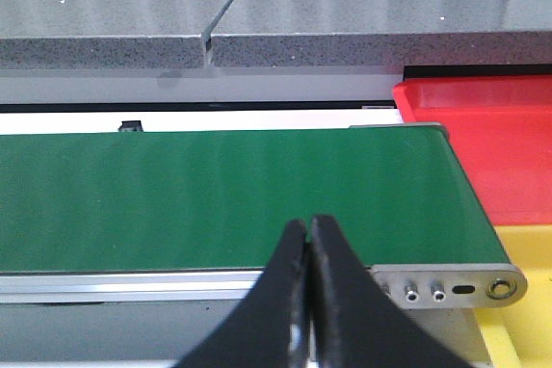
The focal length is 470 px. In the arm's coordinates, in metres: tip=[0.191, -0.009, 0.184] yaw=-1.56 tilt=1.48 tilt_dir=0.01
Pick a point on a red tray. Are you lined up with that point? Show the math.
Red tray: at (534, 137)
Where the gripper would land, going straight down: below the picture
Gap right in the picture ≈ 0.232 m
Gap up in the picture ≈ 0.353 m
Picture right, in the arm's axes = (cos(yaw), sin(yaw)) = (cos(-1.56), sin(-1.56)) = (0.011, -1.000)
Picture up, in the arm's axes = (-sin(yaw), cos(yaw)) = (1.000, 0.011)
Move = gap right · picture right + gap up · picture up = 0.232 · (0.011, -1.000) + 0.353 · (1.000, 0.011) = (0.356, -0.228) m
New position = tip + move = (0.191, -0.009) + (0.356, -0.228) = (0.547, -0.237) m
Distance to move = √(0.356² + (-0.228)²) = 0.423 m
Lined up (within 0.02 m)? 0.423 ≥ 0.02, so no
